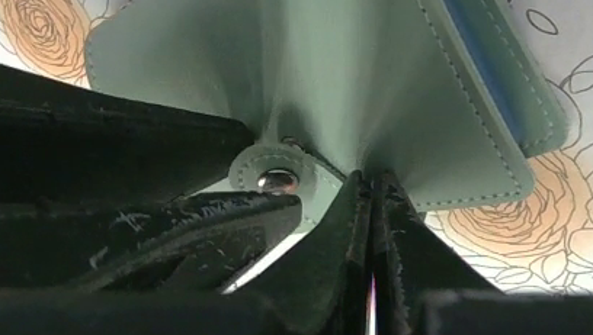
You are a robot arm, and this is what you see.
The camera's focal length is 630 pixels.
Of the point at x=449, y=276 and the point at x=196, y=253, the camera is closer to the point at x=449, y=276.
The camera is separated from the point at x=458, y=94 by 12.3 centimetres.
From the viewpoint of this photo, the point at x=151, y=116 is 13.6 centimetres away.
